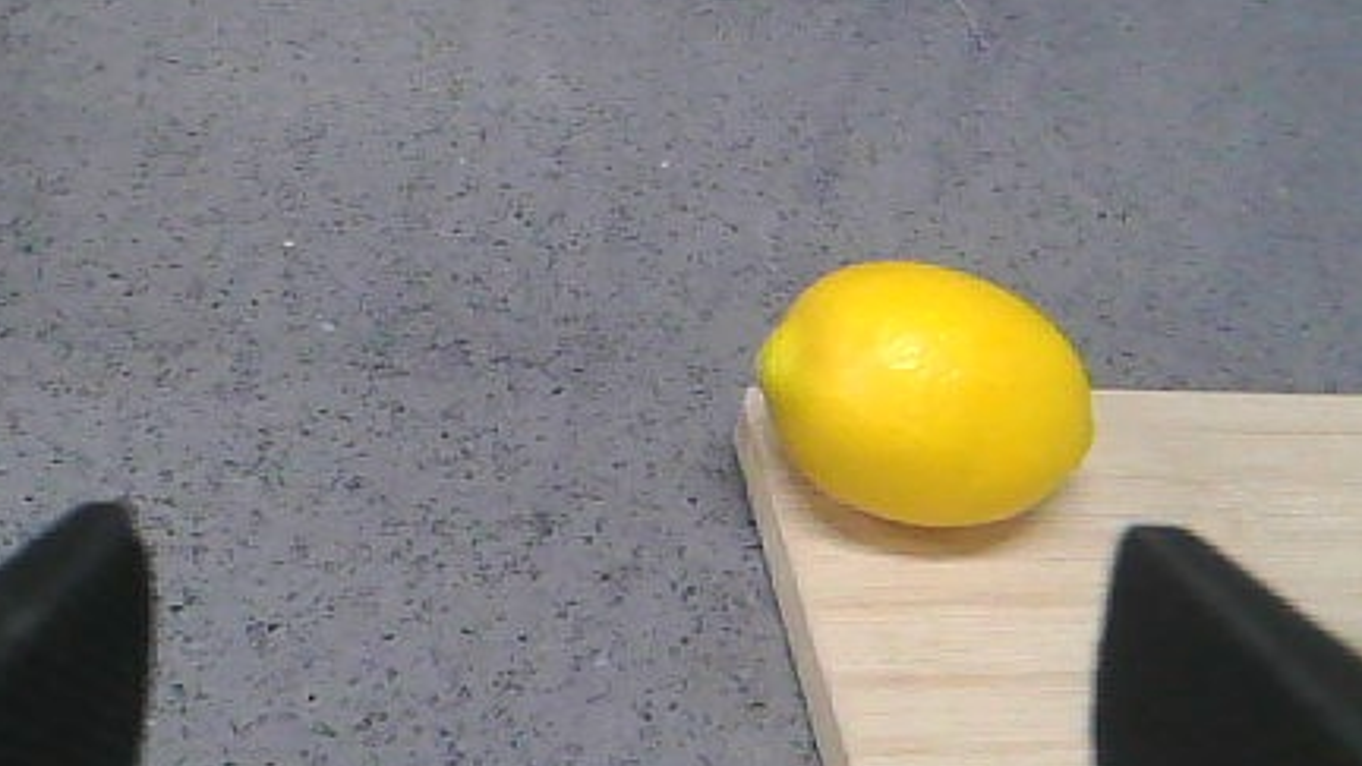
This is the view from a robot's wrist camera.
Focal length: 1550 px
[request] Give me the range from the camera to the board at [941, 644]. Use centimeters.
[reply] 37.1
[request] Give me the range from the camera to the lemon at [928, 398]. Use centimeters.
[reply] 36.0
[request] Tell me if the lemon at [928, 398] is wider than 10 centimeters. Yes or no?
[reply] No
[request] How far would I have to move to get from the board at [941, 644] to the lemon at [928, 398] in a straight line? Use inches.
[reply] 2.4
